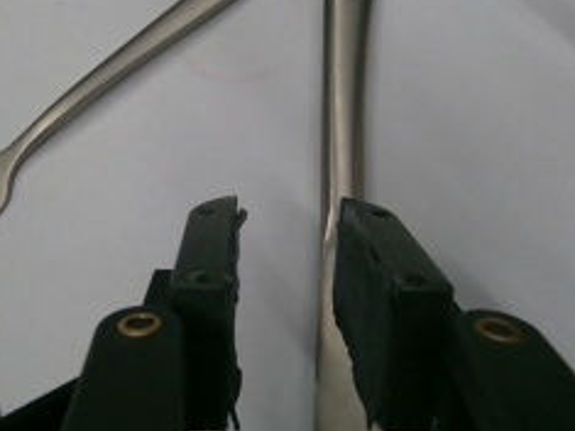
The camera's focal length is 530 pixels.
Query: the spot at pixel (409, 346) further from lens than the knife at (346, 91)
Return a boolean.
Result: False
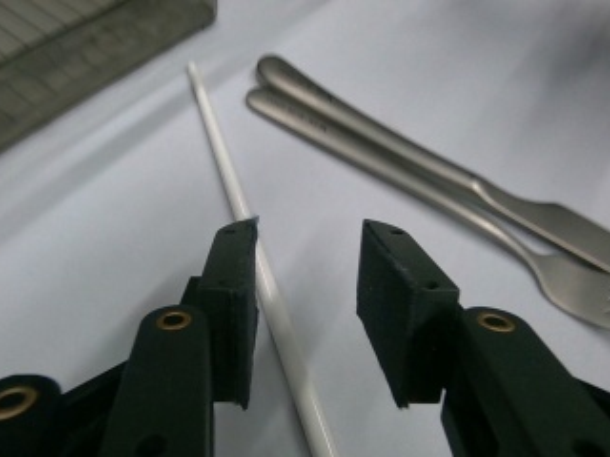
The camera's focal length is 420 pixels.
Query: the white chopstick at (225, 176) further from lens than the spot at pixel (567, 117)
Return a boolean.
Result: False
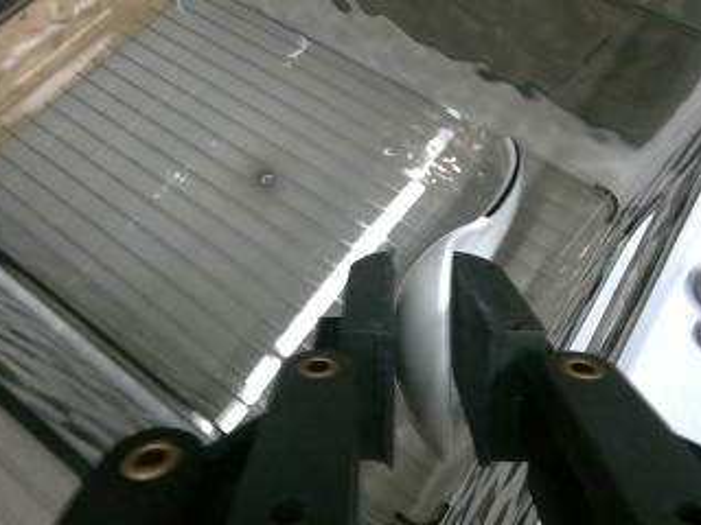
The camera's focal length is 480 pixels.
Query: the white spoon at (426, 322) further from lens than the spot at pixel (585, 71)
Return a boolean.
Result: False
